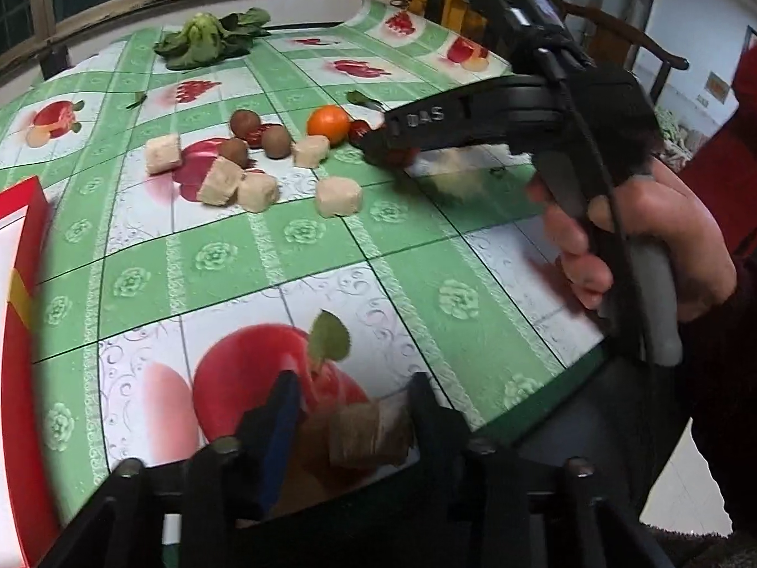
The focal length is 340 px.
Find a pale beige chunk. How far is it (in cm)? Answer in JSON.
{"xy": [337, 196], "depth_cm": 18.0}
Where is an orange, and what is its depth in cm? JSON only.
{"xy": [328, 120], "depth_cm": 21.7}
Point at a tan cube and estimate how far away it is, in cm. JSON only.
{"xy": [162, 151], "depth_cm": 19.3}
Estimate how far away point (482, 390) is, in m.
0.132
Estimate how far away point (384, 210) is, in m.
0.196
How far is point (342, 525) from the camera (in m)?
0.096
